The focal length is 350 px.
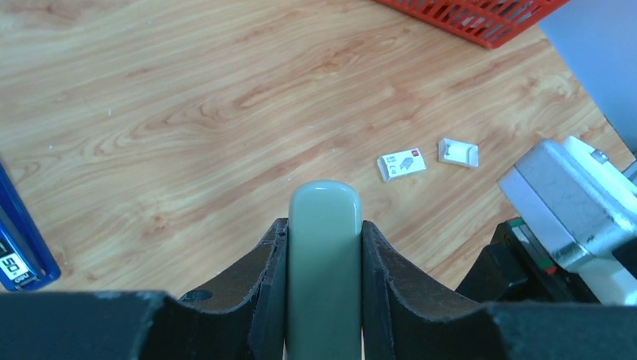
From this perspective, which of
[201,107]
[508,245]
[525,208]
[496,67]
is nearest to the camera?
[525,208]

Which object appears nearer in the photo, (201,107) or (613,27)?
(201,107)

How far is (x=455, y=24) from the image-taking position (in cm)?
52.6

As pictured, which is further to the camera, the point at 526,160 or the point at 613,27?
the point at 613,27

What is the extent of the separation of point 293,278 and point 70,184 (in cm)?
33.4

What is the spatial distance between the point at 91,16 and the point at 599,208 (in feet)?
1.659

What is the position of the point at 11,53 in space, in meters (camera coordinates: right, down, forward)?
(-0.323, -0.134, 0.380)

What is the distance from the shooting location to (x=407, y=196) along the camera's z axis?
44.6cm

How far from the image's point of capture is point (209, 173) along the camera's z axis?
393mm

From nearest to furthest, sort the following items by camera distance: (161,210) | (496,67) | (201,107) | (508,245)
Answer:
(508,245) < (161,210) < (201,107) < (496,67)

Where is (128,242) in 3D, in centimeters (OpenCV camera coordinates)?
(-18.9, 6.2, 35.3)

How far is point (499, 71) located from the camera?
55.5 cm

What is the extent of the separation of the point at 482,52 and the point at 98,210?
577 millimetres

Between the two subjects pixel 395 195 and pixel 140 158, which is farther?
pixel 395 195

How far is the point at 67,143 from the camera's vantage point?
36.6cm

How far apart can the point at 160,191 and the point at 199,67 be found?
0.159m

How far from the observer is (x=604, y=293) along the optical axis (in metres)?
0.131

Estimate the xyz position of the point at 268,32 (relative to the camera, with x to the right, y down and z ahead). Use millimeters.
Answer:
(-66, -194, 466)

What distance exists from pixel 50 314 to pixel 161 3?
0.498m

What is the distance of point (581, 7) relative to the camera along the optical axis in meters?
0.600

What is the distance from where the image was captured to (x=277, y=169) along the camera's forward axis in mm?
414

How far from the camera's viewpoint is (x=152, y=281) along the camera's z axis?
1.141 ft

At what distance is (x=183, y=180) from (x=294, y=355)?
1.000 feet
